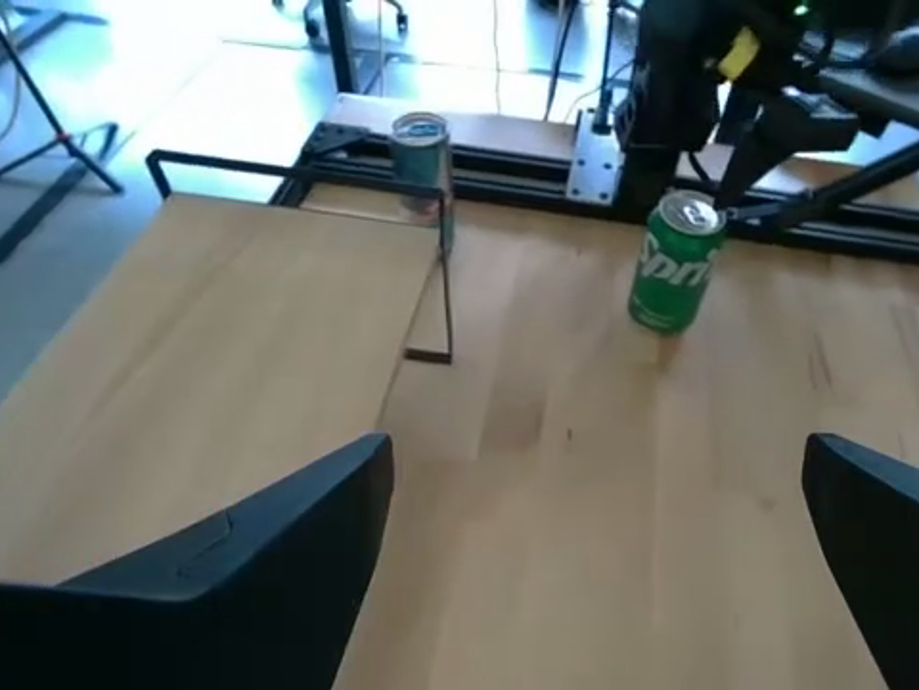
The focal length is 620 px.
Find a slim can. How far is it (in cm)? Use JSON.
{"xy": [420, 127], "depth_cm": 53.4}
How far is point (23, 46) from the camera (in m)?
2.420
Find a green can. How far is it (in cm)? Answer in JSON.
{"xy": [684, 238], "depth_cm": 48.7}
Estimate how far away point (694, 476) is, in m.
0.491
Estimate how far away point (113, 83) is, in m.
2.301
